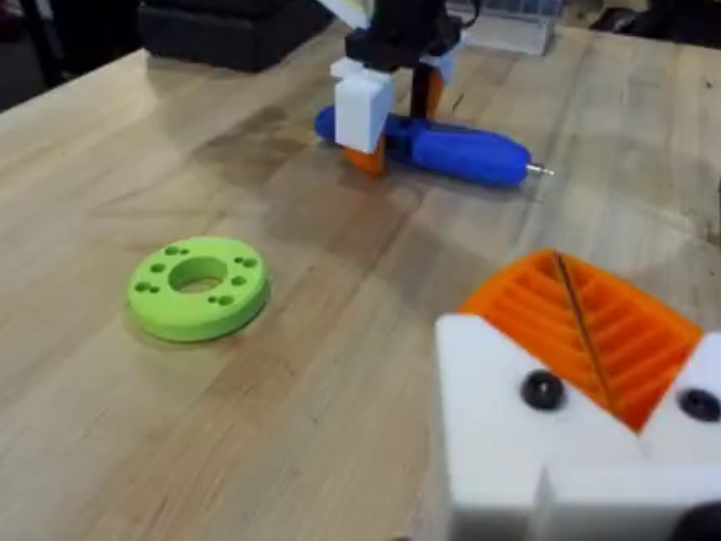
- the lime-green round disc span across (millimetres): 88
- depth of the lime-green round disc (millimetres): 375
